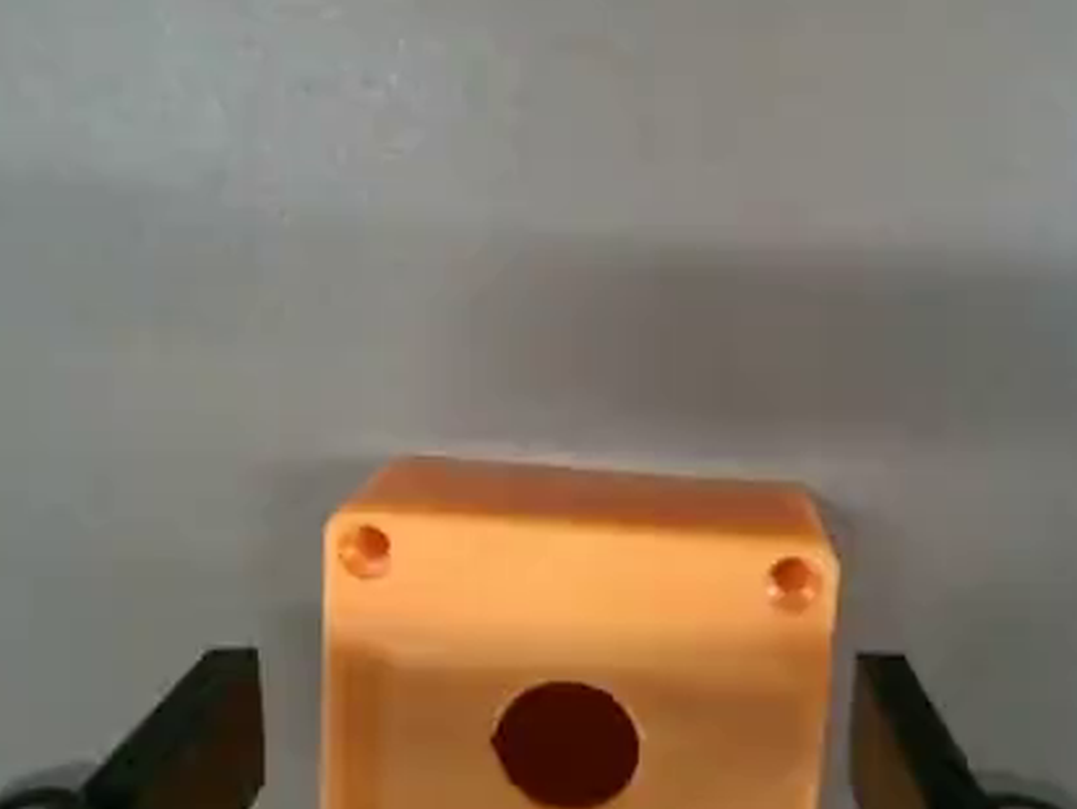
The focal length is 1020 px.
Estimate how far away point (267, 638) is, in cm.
18.5
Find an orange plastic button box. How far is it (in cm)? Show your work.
Pixel: (575, 692)
Opposite edges: (324, 694), (823, 726)
Size in pixels = sqrt((823 - 324)^2 + (726 - 694)^2) = 500 px
True size: about 7.5 cm
Depth = focal length * true size / size in pixels = 1020 * 7.5 / 500 = 15.3 cm
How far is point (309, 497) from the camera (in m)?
0.182
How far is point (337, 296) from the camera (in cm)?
17.7
